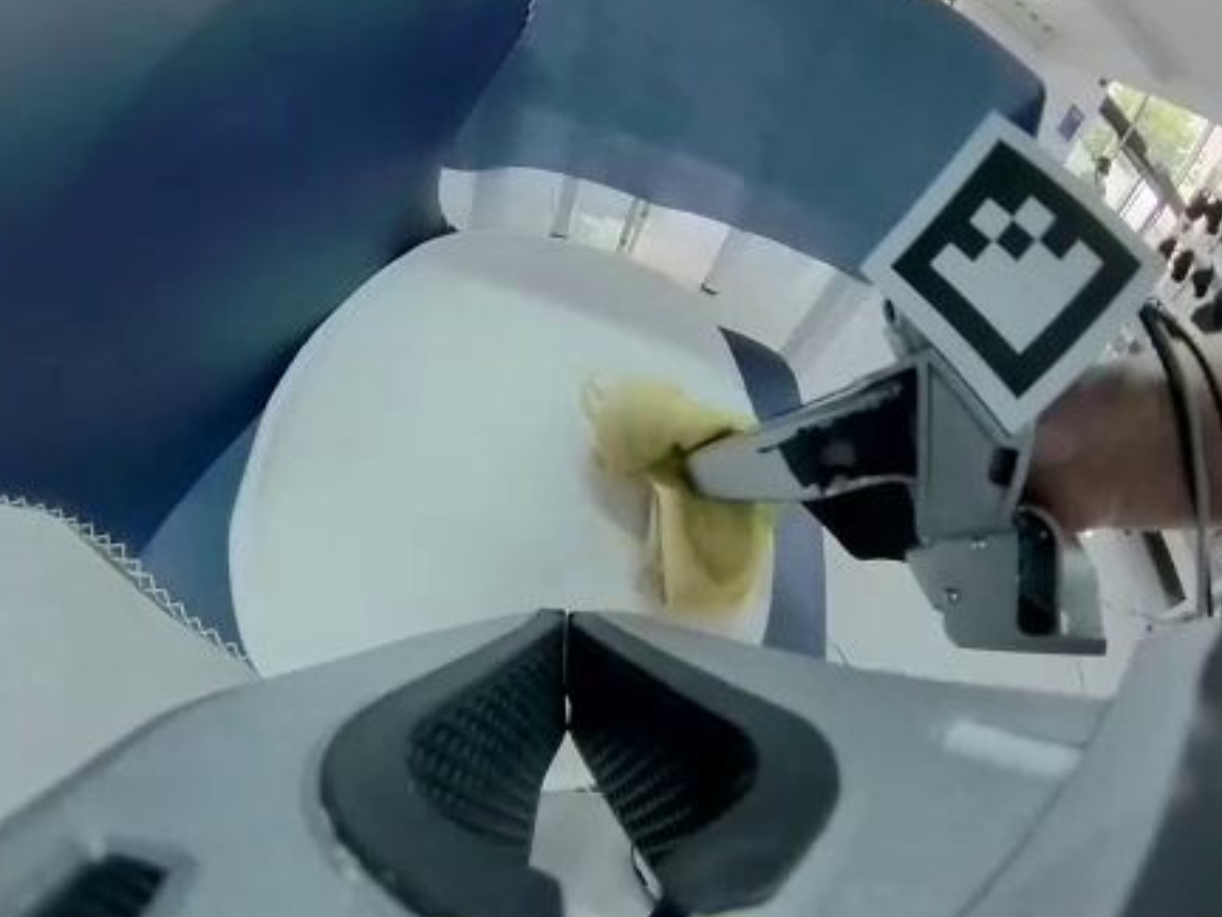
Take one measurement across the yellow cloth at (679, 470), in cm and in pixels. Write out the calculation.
Actual size ~ 12.2 cm
Edge pixels: (660, 380), (710, 609)
Apparent size = sqrt((710 - 660)**2 + (609 - 380)**2) = 234 px
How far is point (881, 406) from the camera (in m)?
0.118
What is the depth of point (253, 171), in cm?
16.9
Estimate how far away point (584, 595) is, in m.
0.196
